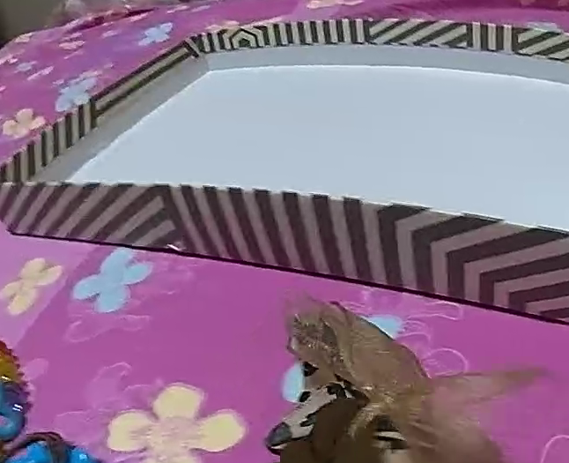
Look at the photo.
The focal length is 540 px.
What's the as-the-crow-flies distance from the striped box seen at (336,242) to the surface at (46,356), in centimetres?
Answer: 12.4 cm
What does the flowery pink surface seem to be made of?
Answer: It seems to be made of fabric.
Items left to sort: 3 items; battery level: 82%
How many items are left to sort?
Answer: There are 3 items left to sort.
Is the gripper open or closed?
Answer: I can't tell, because no gripper fingers are clearly visible in the picture.
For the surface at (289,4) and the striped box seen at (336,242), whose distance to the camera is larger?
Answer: the surface at (289,4)
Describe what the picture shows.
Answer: A shallow open box with striped sides and a white inside sits on pink floral fabric, with a gauzy brown item and a colorful blue object in front of it.
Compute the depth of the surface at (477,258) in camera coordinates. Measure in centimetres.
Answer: 16.2 cm
